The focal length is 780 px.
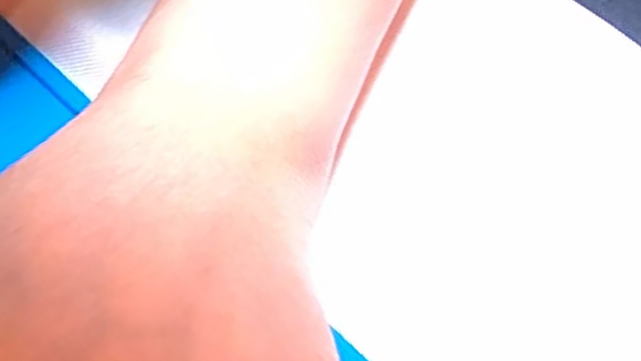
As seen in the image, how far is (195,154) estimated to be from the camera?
148 mm

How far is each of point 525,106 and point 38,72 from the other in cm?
18.5

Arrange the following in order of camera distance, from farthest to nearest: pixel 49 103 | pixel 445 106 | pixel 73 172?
pixel 445 106 > pixel 49 103 > pixel 73 172

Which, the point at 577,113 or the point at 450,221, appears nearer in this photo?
the point at 577,113

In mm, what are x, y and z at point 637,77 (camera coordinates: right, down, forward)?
(97, -32, 245)

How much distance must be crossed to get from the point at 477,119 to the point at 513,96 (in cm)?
2.9

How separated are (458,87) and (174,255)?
22.1 cm

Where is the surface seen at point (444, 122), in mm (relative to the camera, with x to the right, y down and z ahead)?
(55, -26, 348)

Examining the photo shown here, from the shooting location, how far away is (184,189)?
0.466 ft

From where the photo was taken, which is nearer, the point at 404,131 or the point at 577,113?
the point at 577,113

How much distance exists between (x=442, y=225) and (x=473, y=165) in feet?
0.154

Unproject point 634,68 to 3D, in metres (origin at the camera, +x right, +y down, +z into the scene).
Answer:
(0.096, -0.035, 0.242)

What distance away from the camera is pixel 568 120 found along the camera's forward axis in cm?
29.1

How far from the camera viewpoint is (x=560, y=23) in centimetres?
25.5

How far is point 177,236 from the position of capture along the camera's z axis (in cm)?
13.3

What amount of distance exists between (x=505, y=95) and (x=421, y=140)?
0.062m

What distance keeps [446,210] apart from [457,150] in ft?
0.127

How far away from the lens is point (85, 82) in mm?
204

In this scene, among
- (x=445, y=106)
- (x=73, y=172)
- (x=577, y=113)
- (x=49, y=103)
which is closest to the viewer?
(x=73, y=172)

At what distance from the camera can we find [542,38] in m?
0.270

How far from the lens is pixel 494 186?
1.144ft

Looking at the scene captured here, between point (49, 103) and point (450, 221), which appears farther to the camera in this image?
point (450, 221)

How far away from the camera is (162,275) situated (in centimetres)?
12.6
